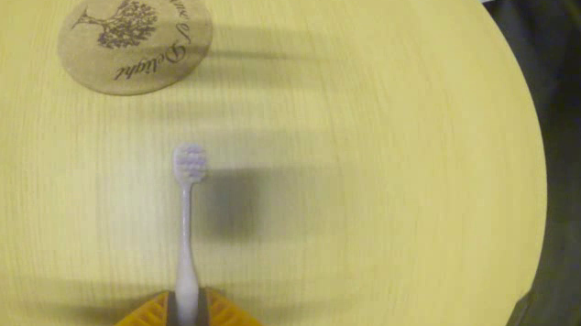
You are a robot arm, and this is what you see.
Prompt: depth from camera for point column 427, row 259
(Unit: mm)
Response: 204 millimetres

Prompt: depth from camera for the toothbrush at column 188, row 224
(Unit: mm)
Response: 145 millimetres

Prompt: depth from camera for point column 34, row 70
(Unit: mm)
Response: 131 millimetres

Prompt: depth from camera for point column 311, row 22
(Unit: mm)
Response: 200 millimetres

